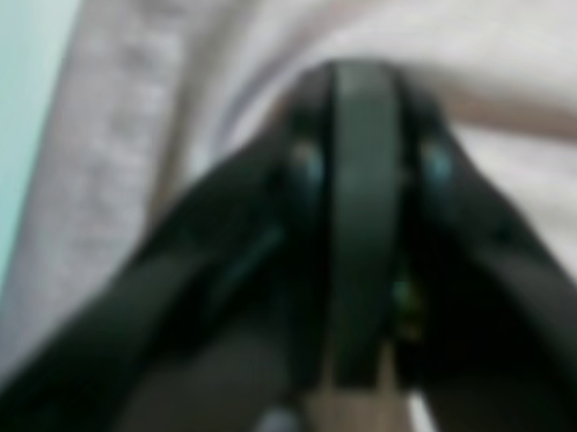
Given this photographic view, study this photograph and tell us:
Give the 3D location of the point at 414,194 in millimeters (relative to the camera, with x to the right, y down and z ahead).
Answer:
(16, -3, 94)

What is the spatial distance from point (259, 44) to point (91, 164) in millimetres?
33

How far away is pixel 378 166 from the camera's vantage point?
0.09m

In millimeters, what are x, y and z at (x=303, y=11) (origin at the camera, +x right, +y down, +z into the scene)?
(3, -33, 122)

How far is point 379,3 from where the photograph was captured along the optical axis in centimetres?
12.2

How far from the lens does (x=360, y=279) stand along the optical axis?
0.321 ft

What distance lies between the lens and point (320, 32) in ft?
0.40

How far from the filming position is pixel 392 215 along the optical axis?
0.10 meters

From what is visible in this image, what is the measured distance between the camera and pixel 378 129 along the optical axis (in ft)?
0.32

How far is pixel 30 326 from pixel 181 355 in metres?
0.06

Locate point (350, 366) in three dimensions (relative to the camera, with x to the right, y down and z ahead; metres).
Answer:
(0.009, 0.020, 0.104)

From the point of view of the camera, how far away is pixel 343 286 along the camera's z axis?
98mm

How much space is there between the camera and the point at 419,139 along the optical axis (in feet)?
0.32

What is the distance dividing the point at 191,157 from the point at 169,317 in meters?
0.05

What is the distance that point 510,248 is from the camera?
0.268 feet
